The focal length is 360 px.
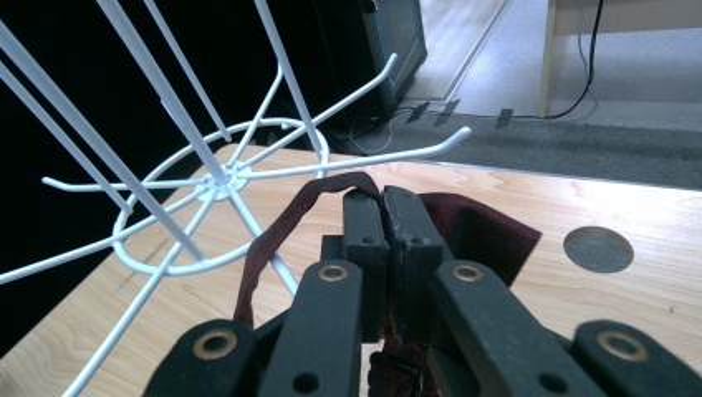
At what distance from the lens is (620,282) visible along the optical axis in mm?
277

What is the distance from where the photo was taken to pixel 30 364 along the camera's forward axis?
0.39 m

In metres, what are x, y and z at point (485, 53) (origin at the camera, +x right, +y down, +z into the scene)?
(0.731, -0.779, 1.931)

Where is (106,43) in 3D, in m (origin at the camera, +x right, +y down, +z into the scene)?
(-0.609, -0.386, 0.893)

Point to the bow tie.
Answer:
(480, 227)

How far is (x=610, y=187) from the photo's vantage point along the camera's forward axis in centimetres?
33.9

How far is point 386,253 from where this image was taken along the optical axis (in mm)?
80

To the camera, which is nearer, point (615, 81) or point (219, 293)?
point (219, 293)

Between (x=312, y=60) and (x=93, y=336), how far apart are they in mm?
1298

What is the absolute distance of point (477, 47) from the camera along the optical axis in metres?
2.01

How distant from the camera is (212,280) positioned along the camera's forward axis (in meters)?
0.40

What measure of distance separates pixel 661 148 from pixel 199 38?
156.8 cm

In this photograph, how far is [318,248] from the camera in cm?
38.8

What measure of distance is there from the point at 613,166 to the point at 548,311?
1.16 meters

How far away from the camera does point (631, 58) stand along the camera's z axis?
152.4 centimetres

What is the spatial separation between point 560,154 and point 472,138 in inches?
12.99

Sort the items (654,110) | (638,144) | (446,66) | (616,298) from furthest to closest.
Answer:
(446,66)
(654,110)
(638,144)
(616,298)

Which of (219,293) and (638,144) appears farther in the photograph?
(638,144)
